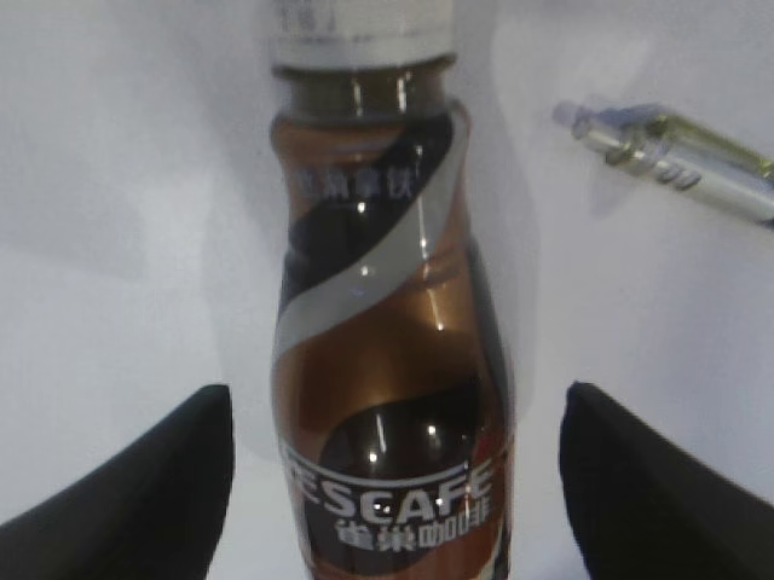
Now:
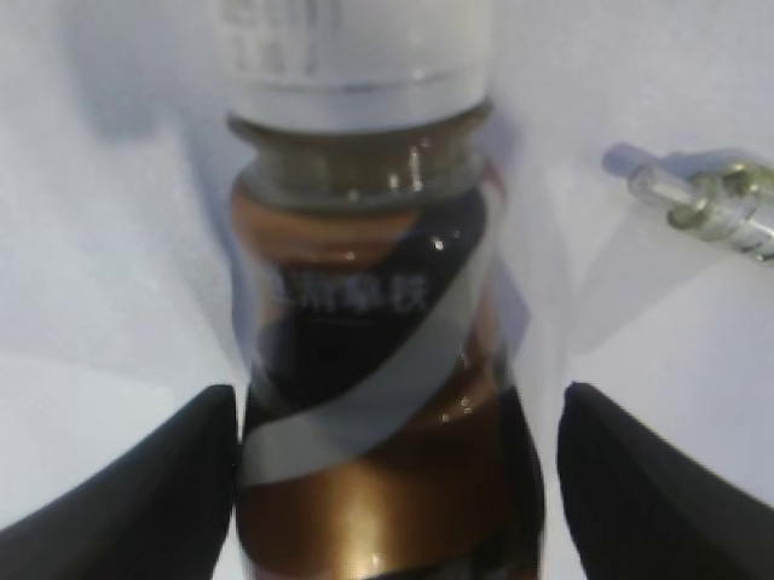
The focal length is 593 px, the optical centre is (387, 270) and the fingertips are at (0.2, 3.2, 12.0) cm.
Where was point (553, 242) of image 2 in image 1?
[517, 182]
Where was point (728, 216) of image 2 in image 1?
[649, 154]
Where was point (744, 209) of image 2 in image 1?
[661, 148]
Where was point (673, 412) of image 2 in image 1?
[627, 333]
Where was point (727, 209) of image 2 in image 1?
[648, 148]
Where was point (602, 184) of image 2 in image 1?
[553, 133]
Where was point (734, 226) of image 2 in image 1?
[654, 161]
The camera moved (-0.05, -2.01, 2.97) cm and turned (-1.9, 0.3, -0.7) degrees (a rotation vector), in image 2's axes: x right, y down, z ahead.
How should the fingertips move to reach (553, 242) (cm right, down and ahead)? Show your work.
In image 1: (517, 182)
Lens distortion: small
Corrected for the turn = (517, 182) rotated by (1.9, -0.3, 0.7) degrees = (516, 163)
Disparity in y = 163 − 242 = -79 px
Pixels from centre = 163 − 270 = -107 px
Depth = (focal length × move down − pixels from centre × move ahead) / disparity = (593 × (-2.01) − (-107) × 2.97) / (-79) = (-1191.93 − (-317.79)) / (-79) = -874.14 / (-79) = 11.1 cm
Right of the camera = (x − centre x) × depth / focal length = (553 − 387) × 11.1 / 593 = 3.1 cm
Down from the camera = (y − centre y) × depth / focal length = (242 − 270) × 11.1 / 593 = -0.5 cm
Offset = (right, down, depth) − fingertips = (3.1, -0.5, 11.1) − (0.2, 3.2, 12.0) = (2.9, -3.7, -0.9) cm
Between the fingers? no
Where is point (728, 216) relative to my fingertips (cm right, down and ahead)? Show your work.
In image 1: (649, 154)
Lens distortion: small
Corrected for the turn = (649, 154) rotated by (1.9, -0.3, 0.7) degrees = (649, 137)
Disparity in x = 649 − 728 = -79 px
Pixels from centre = 649 − 387 = 262 px
Depth = (focal length × move right − pixels from centre × move ahead) / disparity = (593 × (-0.05) − 262 × 2.97) / (-79) = (-29.65 − 778.14) / (-79) = -807.79 / (-79) = 10.2 cm
Right of the camera = (x − centre x) × depth / focal length = (728 − 387) × 10.2 / 593 = 5.9 cm
Down from the camera = (y − centre y) × depth / focal length = (216 − 270) × 10.2 / 593 = -0.9 cm
Offset = (right, down, depth) − fingertips = (5.9, -0.9, 10.2) − (0.2, 3.2, 12.0) = (5.7, -4.1, -1.8) cm
Between the fingers? no
